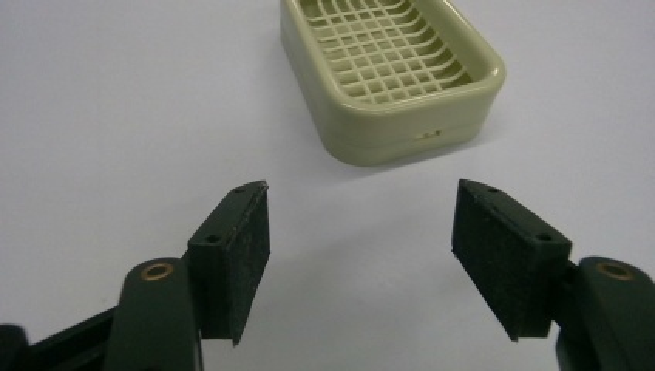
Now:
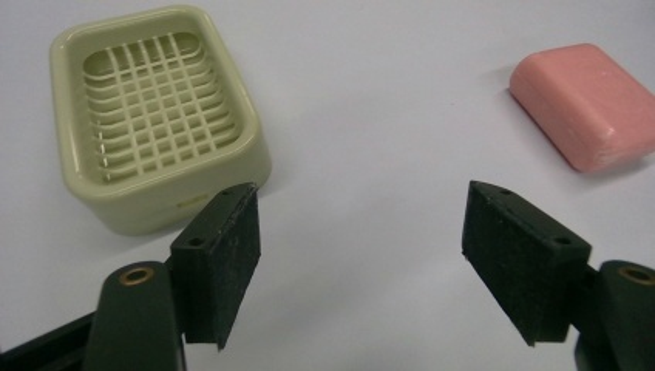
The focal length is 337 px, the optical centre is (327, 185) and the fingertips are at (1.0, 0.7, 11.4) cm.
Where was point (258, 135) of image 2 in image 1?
[501, 77]
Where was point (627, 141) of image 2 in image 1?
out of view
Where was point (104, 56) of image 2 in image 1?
[312, 1]
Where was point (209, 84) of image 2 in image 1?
[419, 33]
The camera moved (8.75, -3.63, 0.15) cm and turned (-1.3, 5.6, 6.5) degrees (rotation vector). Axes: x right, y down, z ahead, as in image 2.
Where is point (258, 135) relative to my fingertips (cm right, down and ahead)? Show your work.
In image 1: (501, 77)
Lens distortion: small
Corrected for the turn = (501, 77) rotated by (1.3, -5.6, -6.5) degrees = (449, 57)
Disparity in x = 449 - 258 = 191 px
Pixels from centre = 449 - 327 = 122 px
Depth = (focal length * move right - pixels from centre * move ahead) / disparity = (337 * 8.75 - 122 * 0.15) / 191 = (2948.75 - 18.3) / 191 = 2930.45 / 191 = 15.3 cm
Right of the camera = (x - centre x) * depth / focal length = (258 - 327) * 15.3 / 337 = -3.1 cm
Down from the camera = (y - centre y) * depth / focal length = (135 - 185) * 15.3 / 337 = -2.3 cm
Offset = (right, down, depth) - fingertips = (-3.1, -2.3, 15.3) - (1.0, 0.7, 11.4) = (-4.1, -3.0, 3.9) cm
Between the fingers? no
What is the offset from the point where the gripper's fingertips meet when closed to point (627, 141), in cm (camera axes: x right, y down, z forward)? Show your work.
In image 1: out of view, so can't triangulate
Depth: about 16.8 cm
Right of the camera: about 15.2 cm
Down from the camera: about -2.2 cm
Offset = (right, down, depth) - fingertips = (15.2, -2.2, 16.8) - (1.0, 0.7, 11.4) = (14.2, -2.9, 5.4) cm
Between the fingers? no
